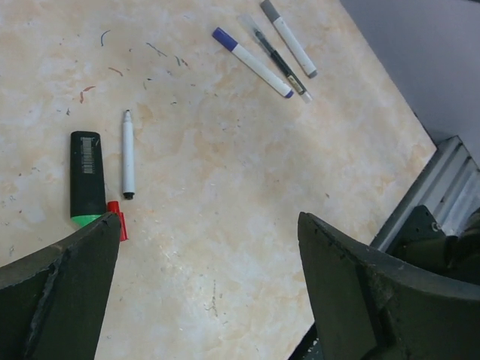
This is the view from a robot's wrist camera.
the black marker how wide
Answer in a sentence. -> I'd put it at 2.5 cm.
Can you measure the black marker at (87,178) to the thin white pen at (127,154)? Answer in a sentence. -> It's about 4.3 cm.
